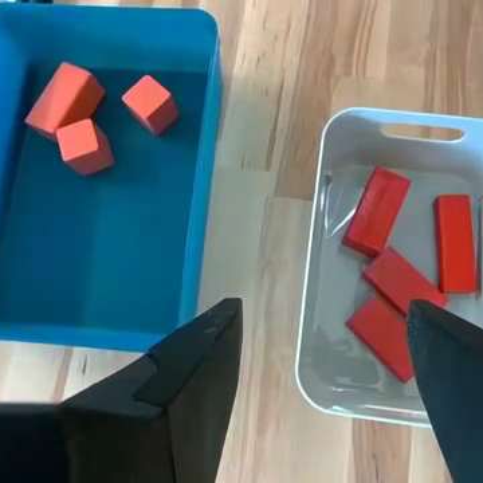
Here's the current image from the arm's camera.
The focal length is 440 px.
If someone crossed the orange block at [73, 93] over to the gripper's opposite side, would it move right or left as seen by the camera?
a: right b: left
a

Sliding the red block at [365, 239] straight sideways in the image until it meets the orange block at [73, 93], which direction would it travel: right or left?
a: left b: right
a

